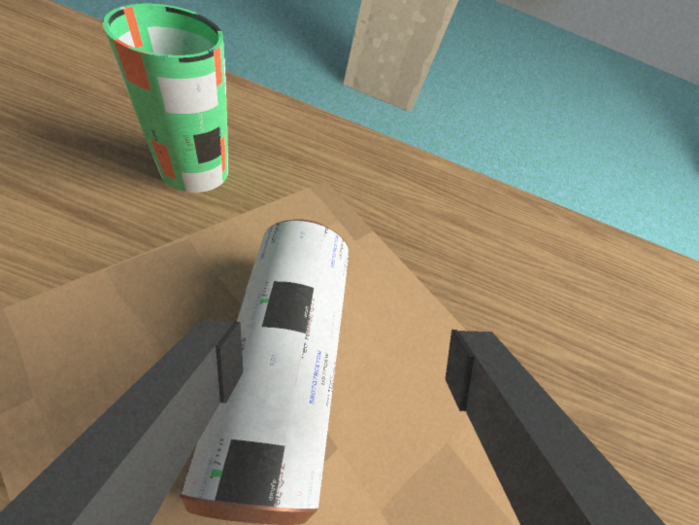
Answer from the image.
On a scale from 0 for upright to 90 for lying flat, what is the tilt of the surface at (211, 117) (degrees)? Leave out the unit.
2
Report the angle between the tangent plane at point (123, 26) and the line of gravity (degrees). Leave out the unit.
1
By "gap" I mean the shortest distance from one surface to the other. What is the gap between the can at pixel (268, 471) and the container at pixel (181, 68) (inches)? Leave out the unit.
2.9
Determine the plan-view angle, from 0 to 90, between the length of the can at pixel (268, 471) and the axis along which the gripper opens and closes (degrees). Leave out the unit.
86
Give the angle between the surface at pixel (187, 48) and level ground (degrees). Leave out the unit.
88
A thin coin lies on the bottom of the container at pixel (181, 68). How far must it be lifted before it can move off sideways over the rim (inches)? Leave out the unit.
3.5
